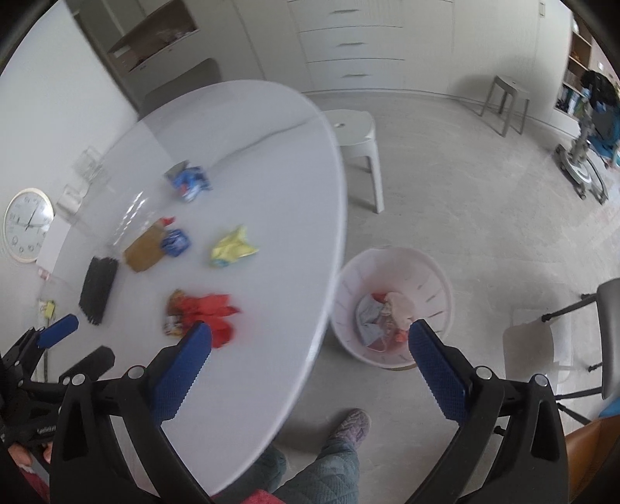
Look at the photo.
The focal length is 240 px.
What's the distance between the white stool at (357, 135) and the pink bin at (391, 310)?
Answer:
63.0 cm
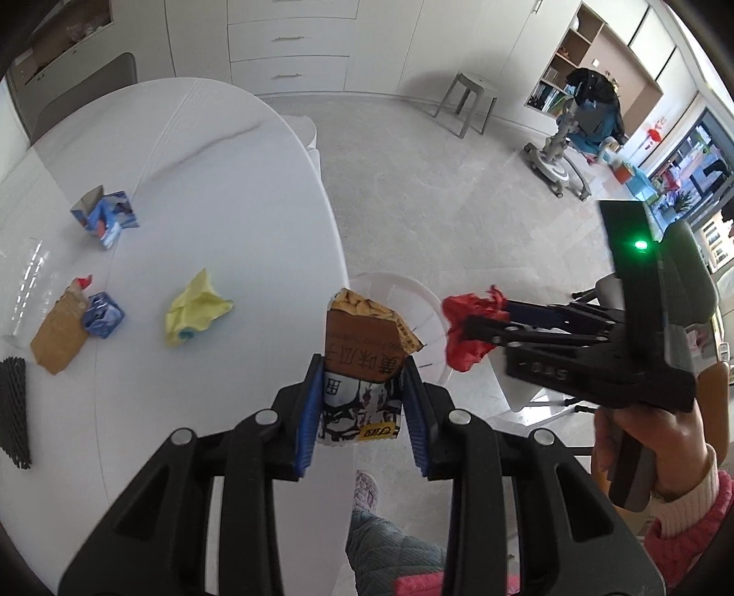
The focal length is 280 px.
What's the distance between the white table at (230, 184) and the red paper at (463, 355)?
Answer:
28.4 cm
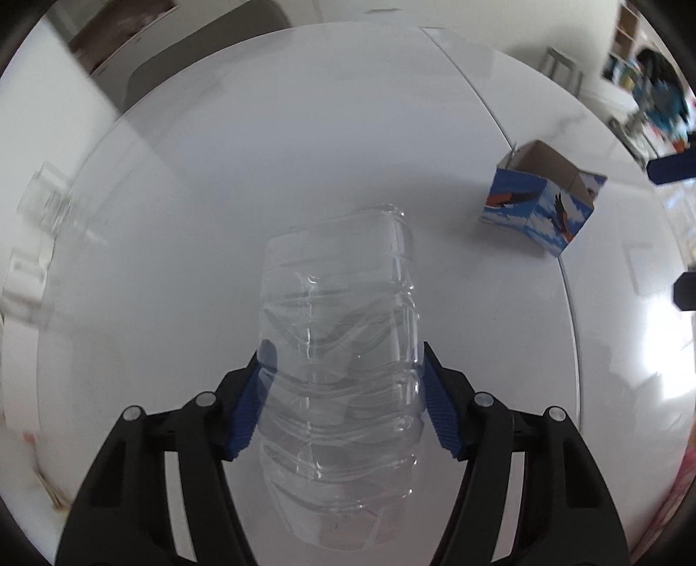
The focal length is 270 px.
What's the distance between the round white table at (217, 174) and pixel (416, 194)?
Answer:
17.0 cm
